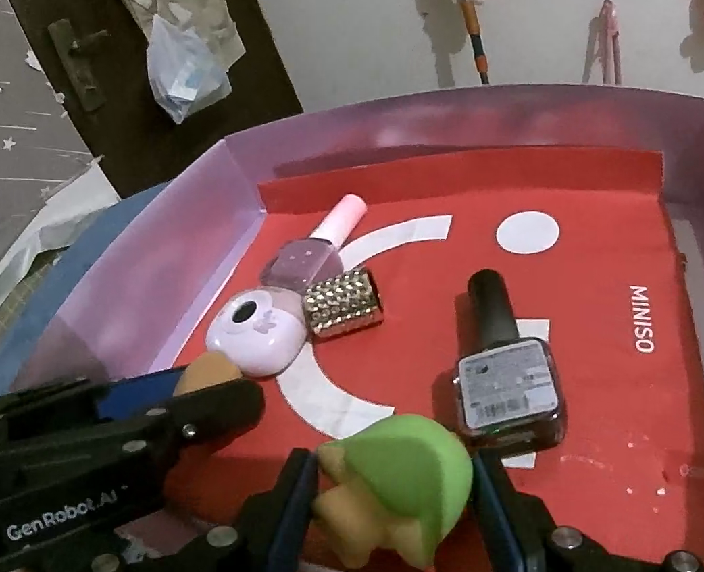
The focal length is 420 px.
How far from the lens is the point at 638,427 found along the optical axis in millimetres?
108

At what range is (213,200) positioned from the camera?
0.275 metres

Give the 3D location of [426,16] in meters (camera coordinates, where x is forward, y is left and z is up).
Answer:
(1.057, -0.198, 0.835)

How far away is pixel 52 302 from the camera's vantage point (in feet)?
1.316

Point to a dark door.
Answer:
[74, 41]

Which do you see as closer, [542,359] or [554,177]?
[542,359]

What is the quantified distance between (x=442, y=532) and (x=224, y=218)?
25.1cm

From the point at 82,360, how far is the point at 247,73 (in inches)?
49.39

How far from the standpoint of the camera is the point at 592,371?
0.429 feet

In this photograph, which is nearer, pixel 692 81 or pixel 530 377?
pixel 530 377

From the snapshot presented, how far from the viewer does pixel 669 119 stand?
150 mm

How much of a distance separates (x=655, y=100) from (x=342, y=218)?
18.2cm

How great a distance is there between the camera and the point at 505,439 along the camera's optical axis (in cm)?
11.4

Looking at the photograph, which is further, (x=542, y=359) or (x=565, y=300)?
(x=565, y=300)

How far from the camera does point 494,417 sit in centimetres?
11.3

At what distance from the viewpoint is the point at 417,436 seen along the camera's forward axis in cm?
10.2

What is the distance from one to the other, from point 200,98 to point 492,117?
92.7 cm

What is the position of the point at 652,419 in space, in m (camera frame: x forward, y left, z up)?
(0.107, -0.101, -0.041)
